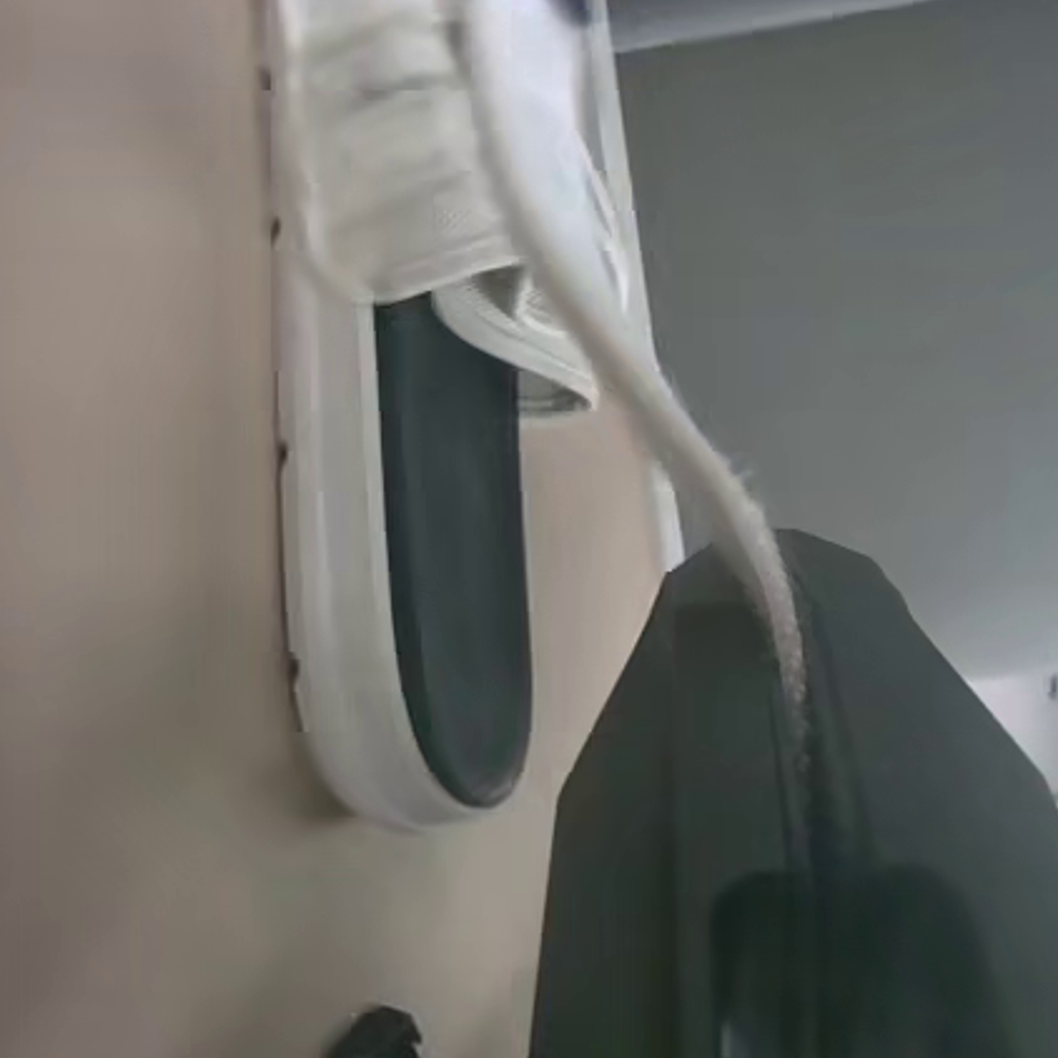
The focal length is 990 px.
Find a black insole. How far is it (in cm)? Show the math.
Pixel: (447, 399)
Edge pixels: (444, 326), (469, 804)
Size in pixels = sqrt((469 - 444)^2 + (804 - 326)^2) = 479 px
Physical size ≈ 11.9 cm
Distance = focal length * physical size / size in pixels = 990 * 11.9 / 479 = 24.6 cm
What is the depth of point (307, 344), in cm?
21.4
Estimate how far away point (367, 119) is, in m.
0.22
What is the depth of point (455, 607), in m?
0.24
